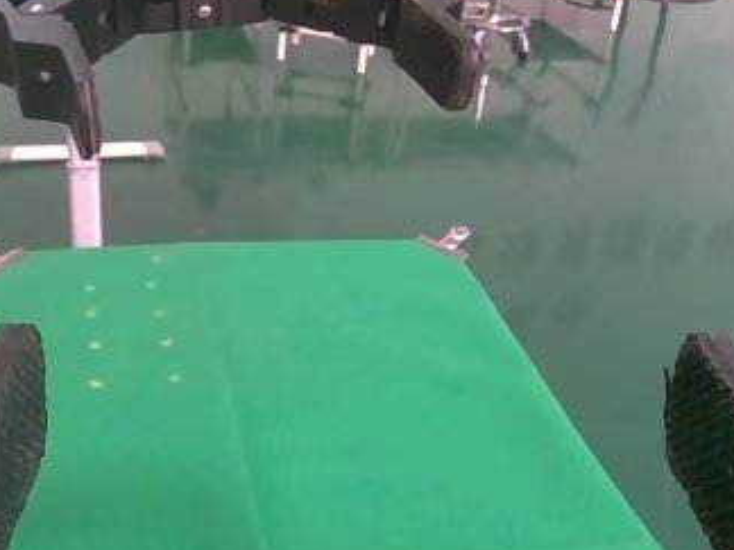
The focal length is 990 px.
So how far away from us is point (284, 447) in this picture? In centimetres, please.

95.5

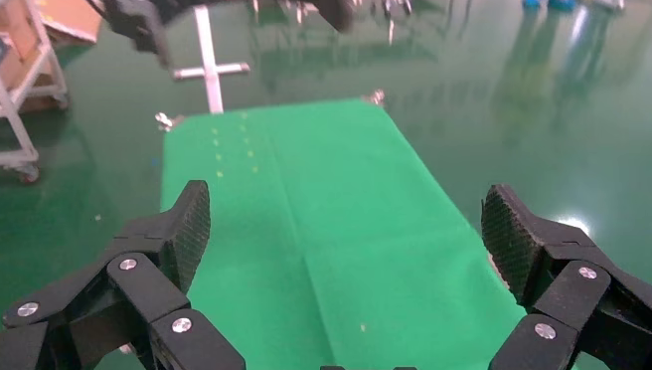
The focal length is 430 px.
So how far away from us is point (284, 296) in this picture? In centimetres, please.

75.8

